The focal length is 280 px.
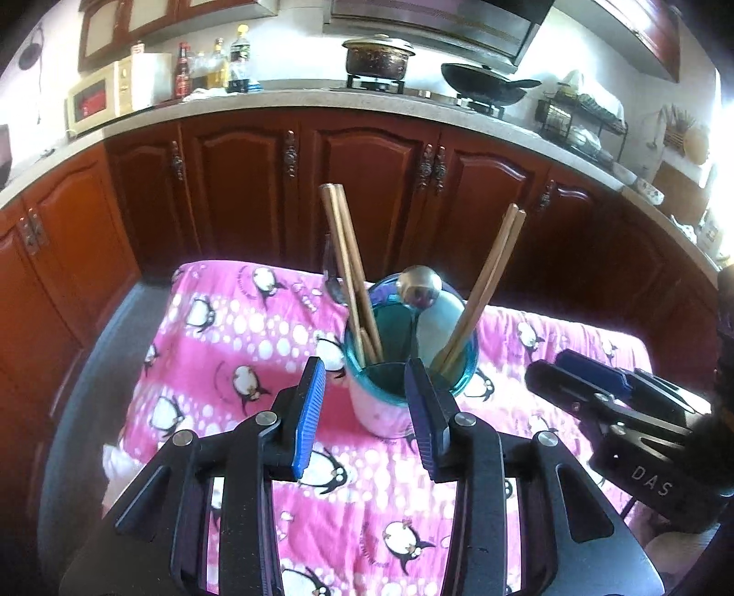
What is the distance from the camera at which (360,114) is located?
654 mm

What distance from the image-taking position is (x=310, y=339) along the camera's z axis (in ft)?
1.166

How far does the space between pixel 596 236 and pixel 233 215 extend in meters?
1.419

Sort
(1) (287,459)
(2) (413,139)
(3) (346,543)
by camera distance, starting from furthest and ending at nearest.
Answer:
(2) (413,139), (3) (346,543), (1) (287,459)

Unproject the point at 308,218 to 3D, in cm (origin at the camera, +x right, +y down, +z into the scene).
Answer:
(-17.8, -26.6, 88.6)

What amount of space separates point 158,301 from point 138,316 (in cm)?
12.2

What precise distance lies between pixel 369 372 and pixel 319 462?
0.116 metres

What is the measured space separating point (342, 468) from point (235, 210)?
869 mm

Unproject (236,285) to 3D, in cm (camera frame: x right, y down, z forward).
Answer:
(-17.6, -2.0, 36.6)

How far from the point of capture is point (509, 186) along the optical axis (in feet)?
2.549

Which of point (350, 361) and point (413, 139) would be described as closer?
point (350, 361)

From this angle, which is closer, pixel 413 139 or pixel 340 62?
pixel 413 139

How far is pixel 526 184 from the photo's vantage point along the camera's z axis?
30.06 inches

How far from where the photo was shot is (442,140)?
0.696m

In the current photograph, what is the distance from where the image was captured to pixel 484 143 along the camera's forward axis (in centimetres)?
68.9

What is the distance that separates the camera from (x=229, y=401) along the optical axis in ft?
0.939

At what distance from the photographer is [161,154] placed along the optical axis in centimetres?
67.2
